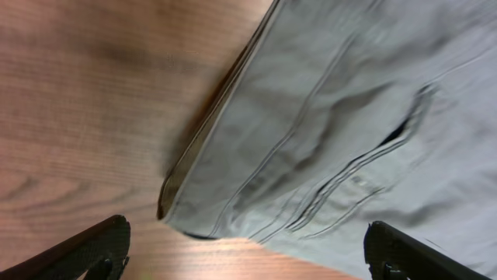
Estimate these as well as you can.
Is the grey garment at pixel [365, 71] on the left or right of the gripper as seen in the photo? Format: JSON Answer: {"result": "right"}
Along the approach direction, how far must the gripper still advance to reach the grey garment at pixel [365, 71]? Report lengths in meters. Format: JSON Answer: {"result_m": 0.068}
